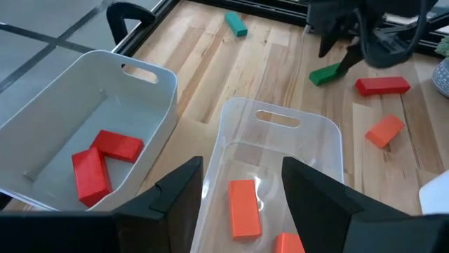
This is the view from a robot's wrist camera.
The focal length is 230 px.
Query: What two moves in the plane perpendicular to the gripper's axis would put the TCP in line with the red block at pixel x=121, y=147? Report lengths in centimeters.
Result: 14.7 centimeters to the left; 6.7 centimeters down
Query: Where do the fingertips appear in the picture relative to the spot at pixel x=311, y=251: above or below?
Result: above
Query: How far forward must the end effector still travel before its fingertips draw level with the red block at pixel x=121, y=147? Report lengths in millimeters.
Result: about 171 millimeters
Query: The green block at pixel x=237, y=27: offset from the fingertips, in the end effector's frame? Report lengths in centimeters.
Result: 1.2 centimeters to the right; 9.3 centimeters up; 42.5 centimeters forward
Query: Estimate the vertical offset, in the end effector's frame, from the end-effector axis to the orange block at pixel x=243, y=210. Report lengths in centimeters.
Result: 11.2 centimeters down
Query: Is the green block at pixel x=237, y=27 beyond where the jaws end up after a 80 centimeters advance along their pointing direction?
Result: no
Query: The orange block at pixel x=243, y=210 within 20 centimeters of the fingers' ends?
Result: yes
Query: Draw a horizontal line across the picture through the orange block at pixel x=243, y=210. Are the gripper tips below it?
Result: no
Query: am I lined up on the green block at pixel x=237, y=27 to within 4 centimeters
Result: no
